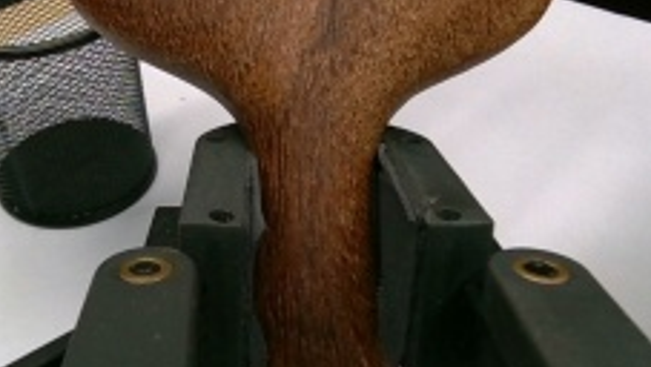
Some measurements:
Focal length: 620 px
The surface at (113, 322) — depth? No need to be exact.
roughly 6 centimetres
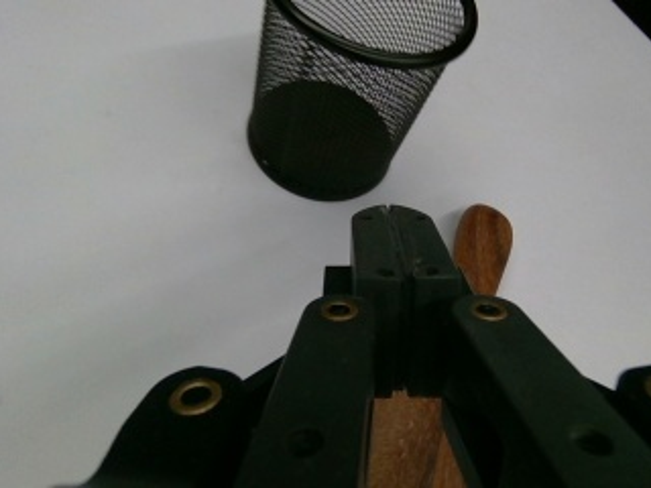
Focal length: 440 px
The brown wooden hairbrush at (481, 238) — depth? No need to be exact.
roughly 22 centimetres
